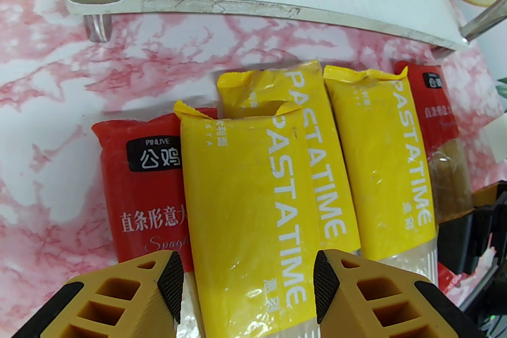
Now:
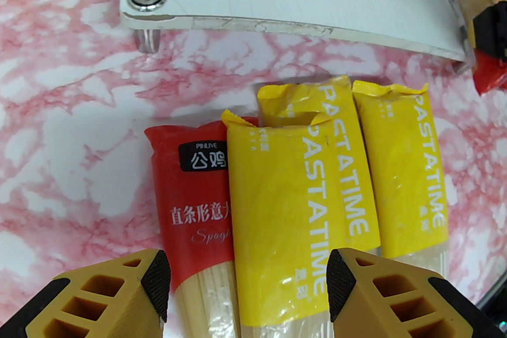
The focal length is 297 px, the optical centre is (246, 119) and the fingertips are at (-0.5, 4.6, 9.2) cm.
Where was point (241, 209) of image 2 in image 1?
[198, 213]
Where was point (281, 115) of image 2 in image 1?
[243, 106]
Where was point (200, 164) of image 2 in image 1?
[150, 163]
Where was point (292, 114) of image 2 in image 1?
[256, 104]
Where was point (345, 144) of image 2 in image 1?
[316, 136]
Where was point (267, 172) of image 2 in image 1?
[225, 170]
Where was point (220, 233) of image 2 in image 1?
[177, 241]
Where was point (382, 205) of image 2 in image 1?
[361, 203]
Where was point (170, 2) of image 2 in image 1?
out of view
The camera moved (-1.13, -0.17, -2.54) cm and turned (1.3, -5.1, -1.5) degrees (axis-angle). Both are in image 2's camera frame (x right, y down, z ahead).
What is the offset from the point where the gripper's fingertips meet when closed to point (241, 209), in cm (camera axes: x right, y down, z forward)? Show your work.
Same point in image 1: (198, 213)
Lens distortion: too large to triangulate
Estimated depth ≈ 18.5 cm
Right of the camera ≈ -0.4 cm
Down from the camera ≈ 5.8 cm
From the fingertips = (right, down, depth) − fingertips = (-0.4, 5.8, 18.5) − (-0.5, 4.6, 9.2) = (0.1, 1.2, 9.3) cm
Between the fingers? no
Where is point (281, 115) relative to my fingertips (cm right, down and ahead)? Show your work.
Same point in image 1: (243, 106)
Lens distortion: small, but the parallax is too slight for a reliable depth
Estimated depth ≈ 24.1 cm
Right of the camera = (x − centre x) × depth / focal length = (281 − 246) × 24.1 / 297 = 2.8 cm
Down from the camera = (y − centre y) × depth / focal length = (115 − 119) × 24.1 / 297 = -0.3 cm
From the fingertips = (right, down, depth) − fingertips = (2.8, -0.3, 24.1) − (-0.5, 4.6, 9.2) = (3.3, -4.9, 14.9) cm
Between the fingers? no
